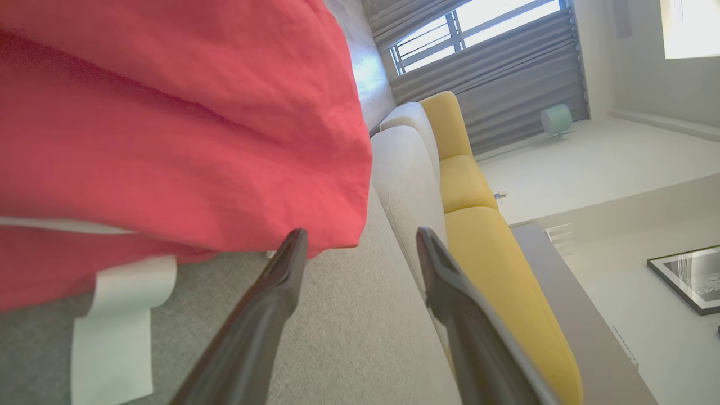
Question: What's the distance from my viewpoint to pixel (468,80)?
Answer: The depth is 3242 millimetres.

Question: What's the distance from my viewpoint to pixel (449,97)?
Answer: The depth is 2608 millimetres.

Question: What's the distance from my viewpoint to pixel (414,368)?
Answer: The depth is 330 millimetres.

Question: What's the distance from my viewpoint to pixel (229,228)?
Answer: The depth is 112 millimetres.

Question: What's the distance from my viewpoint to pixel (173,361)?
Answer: The depth is 113 millimetres.

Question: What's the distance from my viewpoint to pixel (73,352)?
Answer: The depth is 86 millimetres.

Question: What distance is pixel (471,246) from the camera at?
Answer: I'd say 1329 millimetres.

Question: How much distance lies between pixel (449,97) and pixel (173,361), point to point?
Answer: 2913 millimetres or so.

